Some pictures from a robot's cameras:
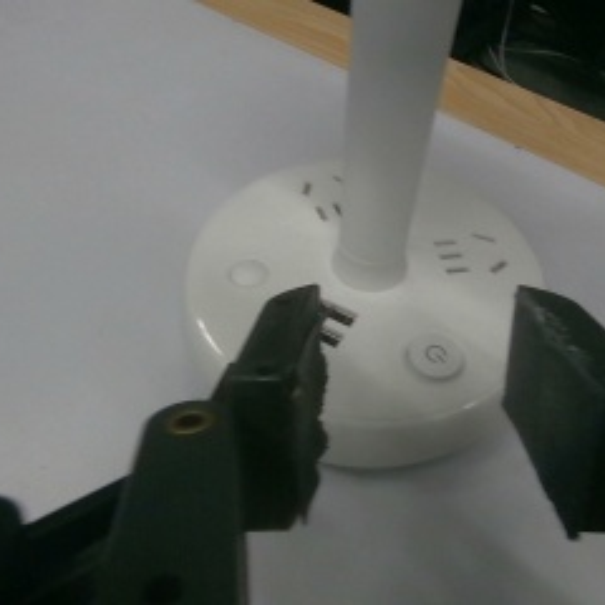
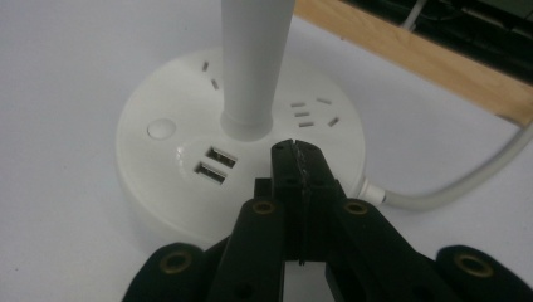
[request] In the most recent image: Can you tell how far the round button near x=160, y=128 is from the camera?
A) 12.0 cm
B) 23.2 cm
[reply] A
